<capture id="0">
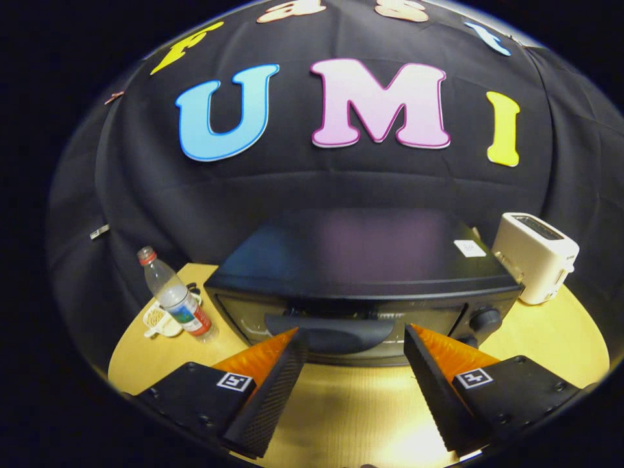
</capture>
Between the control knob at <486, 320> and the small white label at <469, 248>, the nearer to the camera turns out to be the control knob.
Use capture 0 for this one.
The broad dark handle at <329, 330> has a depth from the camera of 16.8 centimeters.
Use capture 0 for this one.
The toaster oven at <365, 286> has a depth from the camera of 18.3 centimeters.
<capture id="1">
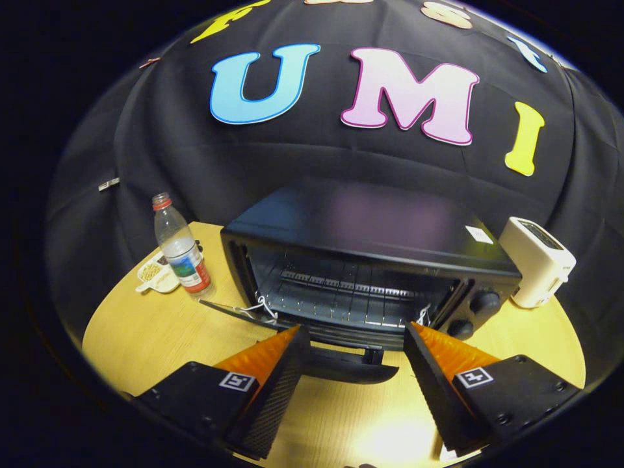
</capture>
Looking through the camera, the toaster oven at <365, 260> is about 18.7 centimeters away.
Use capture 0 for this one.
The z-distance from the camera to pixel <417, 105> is 38.1 centimeters.
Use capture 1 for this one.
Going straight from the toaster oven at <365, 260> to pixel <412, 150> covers 43.6 centimeters.
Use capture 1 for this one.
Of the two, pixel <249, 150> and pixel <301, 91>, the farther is pixel <249, 150>.
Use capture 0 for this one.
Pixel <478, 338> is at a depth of 16.2 centimeters.
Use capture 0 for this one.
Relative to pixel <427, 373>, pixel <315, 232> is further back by 22.6 centimeters.
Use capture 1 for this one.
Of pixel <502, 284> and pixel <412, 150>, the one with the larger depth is pixel <412, 150>.
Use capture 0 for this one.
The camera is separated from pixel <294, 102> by 42.6 centimeters.
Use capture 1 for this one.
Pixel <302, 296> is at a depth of 33.1 centimeters.
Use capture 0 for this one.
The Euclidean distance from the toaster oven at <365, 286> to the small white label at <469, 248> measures 15.3 centimeters.
